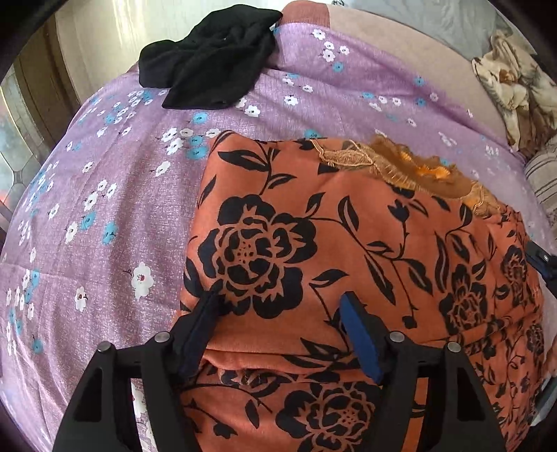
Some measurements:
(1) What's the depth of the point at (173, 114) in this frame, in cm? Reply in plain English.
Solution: The camera sees the point at (173, 114) at a depth of 24.4 centimeters.
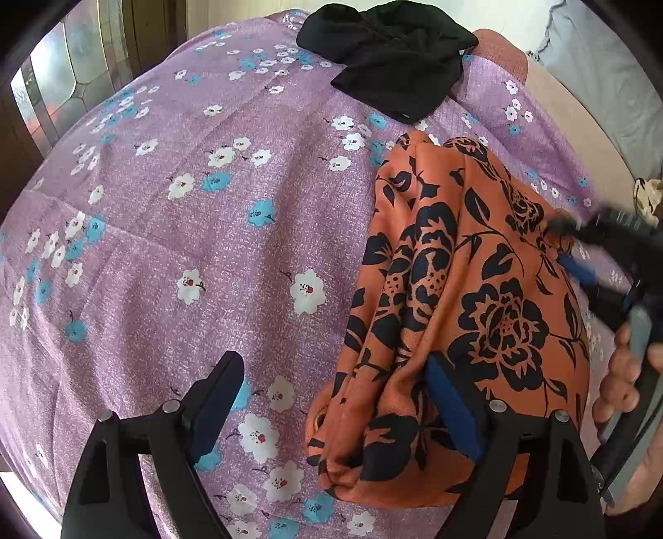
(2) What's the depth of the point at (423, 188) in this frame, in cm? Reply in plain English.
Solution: The camera sees the point at (423, 188) at a depth of 13.3 centimeters.
